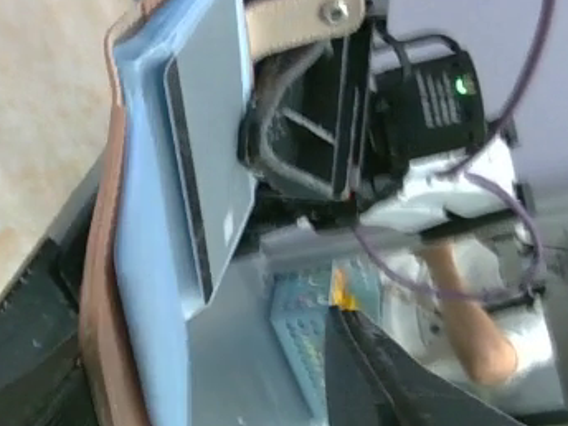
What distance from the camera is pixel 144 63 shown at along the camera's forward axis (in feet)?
0.522

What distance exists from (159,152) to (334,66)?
15.4cm

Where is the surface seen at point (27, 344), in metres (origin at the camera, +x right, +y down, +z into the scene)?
(-0.164, 0.084, 0.442)

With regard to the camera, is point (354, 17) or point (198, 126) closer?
point (198, 126)

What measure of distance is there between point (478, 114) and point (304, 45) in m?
0.144

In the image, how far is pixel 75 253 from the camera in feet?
1.693

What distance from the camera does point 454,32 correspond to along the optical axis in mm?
769

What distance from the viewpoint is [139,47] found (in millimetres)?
161

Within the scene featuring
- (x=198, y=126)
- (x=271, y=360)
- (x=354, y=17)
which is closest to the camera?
(x=198, y=126)

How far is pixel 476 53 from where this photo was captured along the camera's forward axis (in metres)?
0.778

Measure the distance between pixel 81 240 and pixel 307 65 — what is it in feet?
1.008

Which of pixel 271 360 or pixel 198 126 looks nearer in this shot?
pixel 198 126

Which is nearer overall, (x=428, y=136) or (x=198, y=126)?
(x=198, y=126)

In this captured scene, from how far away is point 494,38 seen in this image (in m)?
0.768

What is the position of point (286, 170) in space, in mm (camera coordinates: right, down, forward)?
(0, -15, 264)

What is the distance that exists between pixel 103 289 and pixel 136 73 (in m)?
0.056

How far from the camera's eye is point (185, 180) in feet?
0.625

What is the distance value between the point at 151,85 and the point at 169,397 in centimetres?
6.9

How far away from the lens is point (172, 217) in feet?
0.629

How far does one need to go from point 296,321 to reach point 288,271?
76 mm

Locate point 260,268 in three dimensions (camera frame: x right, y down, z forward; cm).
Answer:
(-3.2, 7.0, 90.1)

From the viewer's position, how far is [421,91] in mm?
384

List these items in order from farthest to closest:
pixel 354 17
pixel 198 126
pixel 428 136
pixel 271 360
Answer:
1. pixel 271 360
2. pixel 428 136
3. pixel 354 17
4. pixel 198 126
